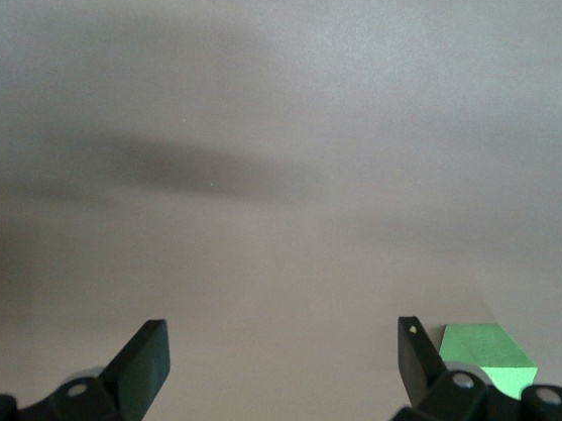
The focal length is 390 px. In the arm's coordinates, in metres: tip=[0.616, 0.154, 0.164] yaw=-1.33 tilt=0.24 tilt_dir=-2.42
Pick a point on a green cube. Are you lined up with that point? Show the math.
Green cube: at (483, 345)
Spot straight below the gripper: (271, 187)
Gap right in the image ~ 0.195 m
Gap up in the image ~ -0.162 m
Image right, in the arm's axes = (cos(yaw), sin(yaw)) = (cos(-1.33), sin(-1.33)) = (0.238, -0.971)
Image up, in the arm's axes = (-sin(yaw), cos(yaw)) = (0.971, 0.238)
Move = gap right * image right + gap up * image up = 0.195 * (0.238, -0.971) + (-0.162) * (0.971, 0.238) = (-0.111, -0.228) m
Goal = tip + move = (0.616, 0.154) + (-0.111, -0.228) = (0.505, -0.074) m
Length of the move = sqrt((-0.111)**2 + (-0.228)**2) = 0.254 m
Lined up (within 0.02 m)? 0.254 >= 0.02, so no
